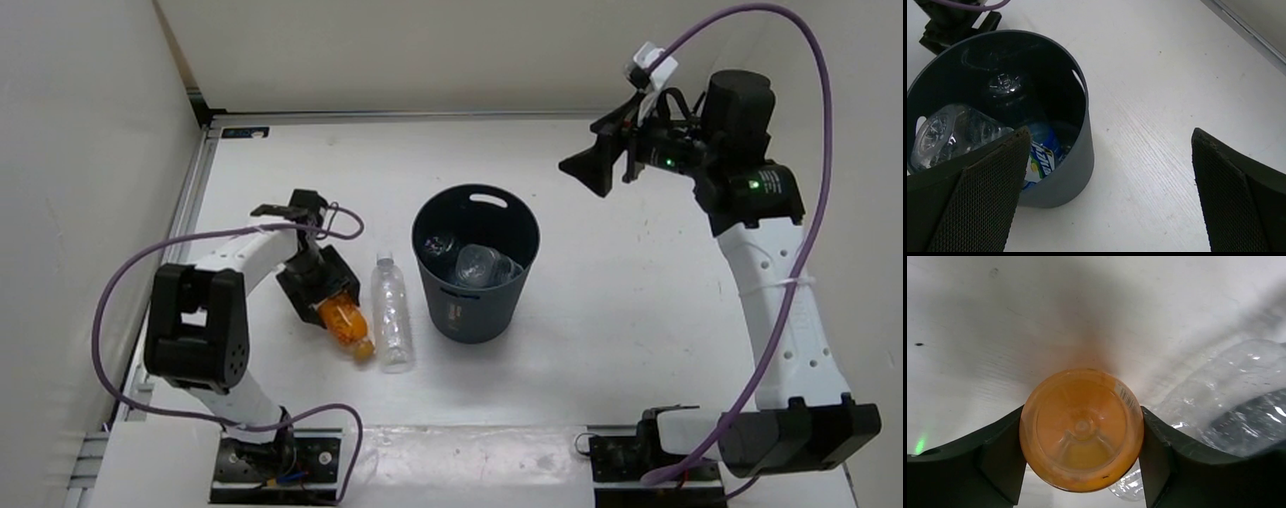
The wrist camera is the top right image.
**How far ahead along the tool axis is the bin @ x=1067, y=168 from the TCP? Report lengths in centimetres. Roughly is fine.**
About 6cm.

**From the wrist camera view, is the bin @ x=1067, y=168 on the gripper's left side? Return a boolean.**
True

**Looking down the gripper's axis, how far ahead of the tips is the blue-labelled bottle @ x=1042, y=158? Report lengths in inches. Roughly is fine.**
About 3in.

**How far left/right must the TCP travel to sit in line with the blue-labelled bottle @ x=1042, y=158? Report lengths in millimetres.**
Left: 92mm.

